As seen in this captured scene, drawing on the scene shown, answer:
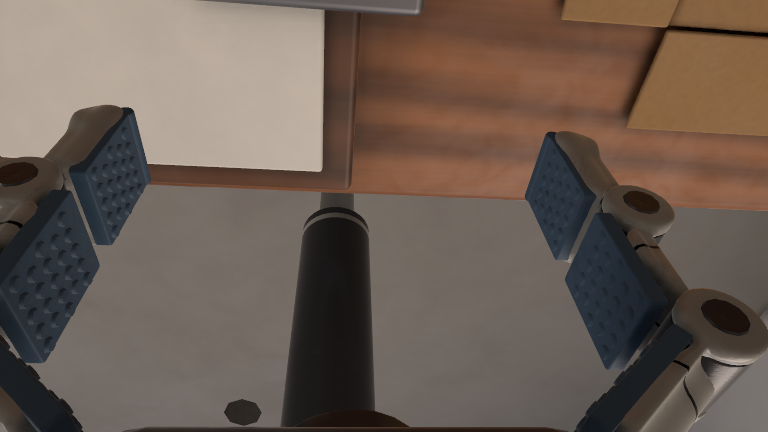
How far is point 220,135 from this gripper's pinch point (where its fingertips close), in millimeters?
197

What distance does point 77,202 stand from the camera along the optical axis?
0.364 feet

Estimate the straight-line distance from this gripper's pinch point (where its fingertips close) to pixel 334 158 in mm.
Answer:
196

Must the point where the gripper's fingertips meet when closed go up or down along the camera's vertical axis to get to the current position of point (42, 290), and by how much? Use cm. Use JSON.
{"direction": "down", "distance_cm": 3.1}

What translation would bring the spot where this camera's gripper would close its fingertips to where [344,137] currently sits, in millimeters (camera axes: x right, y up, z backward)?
(-15, 33, -184)

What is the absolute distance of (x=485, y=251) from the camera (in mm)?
1524

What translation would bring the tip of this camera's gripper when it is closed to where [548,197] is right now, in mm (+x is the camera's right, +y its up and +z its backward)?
(54, -12, 5)

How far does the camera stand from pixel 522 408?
6.940ft

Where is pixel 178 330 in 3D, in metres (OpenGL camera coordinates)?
(-0.688, -0.383, -1.690)

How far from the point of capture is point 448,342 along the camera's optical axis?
1803 millimetres

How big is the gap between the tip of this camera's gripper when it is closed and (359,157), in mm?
234

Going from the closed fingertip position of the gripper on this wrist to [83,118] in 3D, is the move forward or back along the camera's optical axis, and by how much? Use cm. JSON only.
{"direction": "back", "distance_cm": 2.0}

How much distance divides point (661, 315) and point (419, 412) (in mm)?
2152

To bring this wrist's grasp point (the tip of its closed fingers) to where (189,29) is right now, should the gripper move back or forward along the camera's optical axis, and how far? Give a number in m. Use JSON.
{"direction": "forward", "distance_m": 0.131}

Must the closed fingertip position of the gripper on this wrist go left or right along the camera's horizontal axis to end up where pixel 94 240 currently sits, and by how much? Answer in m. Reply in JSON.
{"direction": "left", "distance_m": 0.057}

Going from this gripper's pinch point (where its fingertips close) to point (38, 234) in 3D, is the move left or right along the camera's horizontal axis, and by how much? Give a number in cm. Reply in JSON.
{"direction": "left", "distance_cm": 5.1}

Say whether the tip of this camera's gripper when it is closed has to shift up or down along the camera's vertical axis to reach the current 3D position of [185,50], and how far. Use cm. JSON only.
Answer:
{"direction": "up", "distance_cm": 7.4}

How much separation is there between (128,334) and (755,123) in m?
1.802

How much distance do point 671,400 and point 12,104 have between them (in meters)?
0.349

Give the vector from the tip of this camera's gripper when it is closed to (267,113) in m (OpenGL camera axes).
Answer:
(-0.060, 0.044, -0.165)
